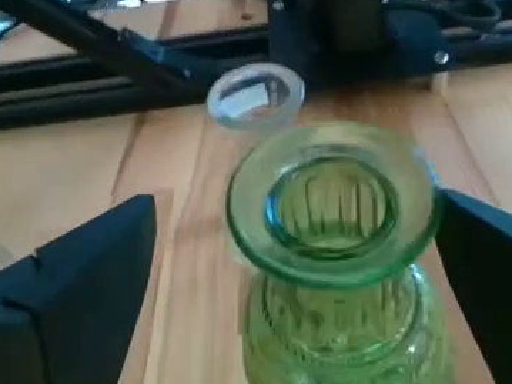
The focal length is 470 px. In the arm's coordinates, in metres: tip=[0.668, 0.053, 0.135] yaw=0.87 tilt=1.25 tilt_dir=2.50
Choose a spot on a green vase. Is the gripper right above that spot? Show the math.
Green vase: pixel (330, 207)
Where the gripper would land: (296, 212)
Offset right in the image ≈ 0.008 m
Offset up in the image ≈ -0.003 m
Image right, in the arm's axes = (cos(yaw), sin(yaw)) = (cos(0.87), sin(0.87)) = (0.645, 0.764)
Image up, in the arm's axes = (-sin(yaw), cos(yaw)) = (-0.764, 0.645)
Move = offset right * image right + offset up * image up = 0.008 * (0.645, 0.764) + (-0.003) * (-0.764, 0.645) = (0.007, 0.004) m
Goal = tip + move = (0.668, 0.053) + (0.007, 0.004) = (0.675, 0.057) m
Length of the move = sqrt(0.007^2 + 0.004^2) = 0.008 m
Lined up (within 0.02 m)? 0.008 < 0.02, so yes
